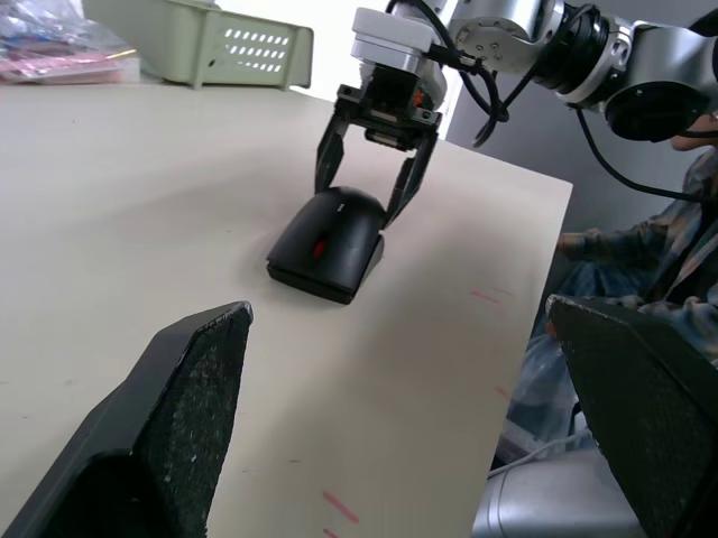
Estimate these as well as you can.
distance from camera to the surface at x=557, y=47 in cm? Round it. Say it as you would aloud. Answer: thirty-two centimetres
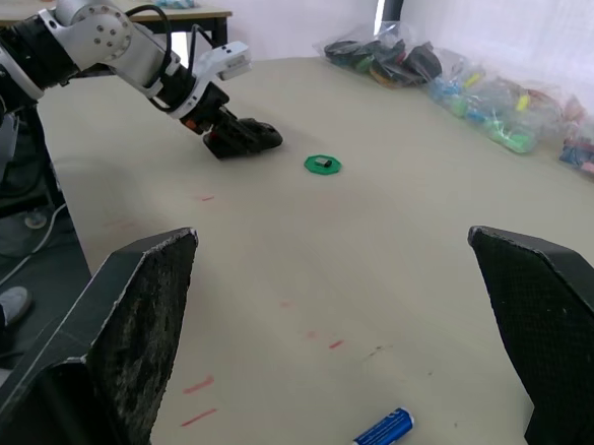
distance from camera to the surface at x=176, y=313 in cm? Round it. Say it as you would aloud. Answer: eight centimetres
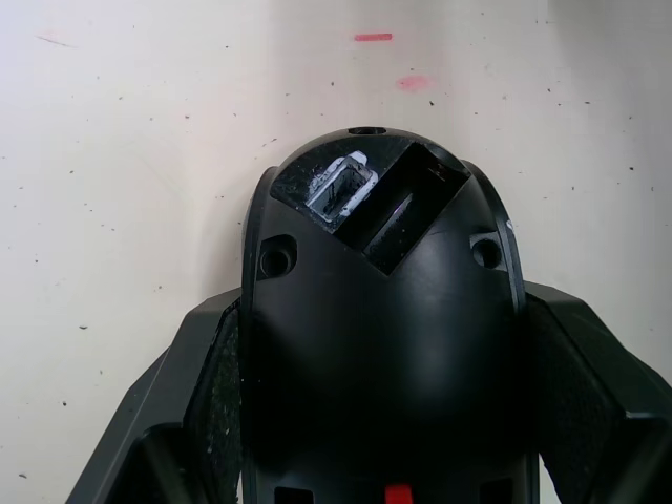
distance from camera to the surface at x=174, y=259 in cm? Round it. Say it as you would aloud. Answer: eleven centimetres
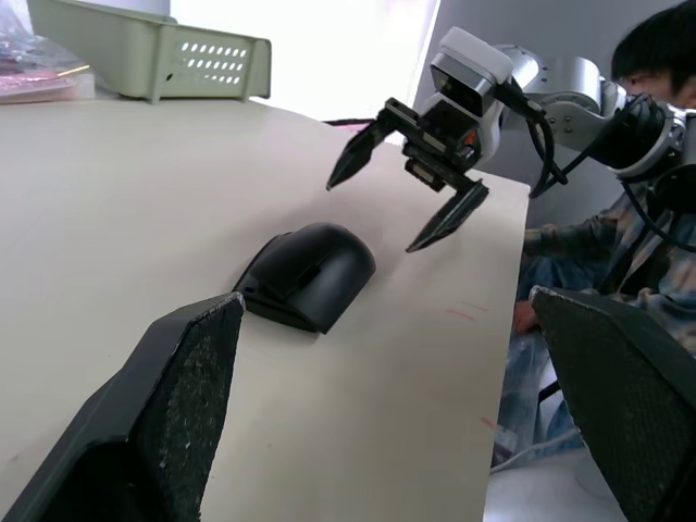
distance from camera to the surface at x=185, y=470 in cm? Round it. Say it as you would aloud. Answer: seven centimetres
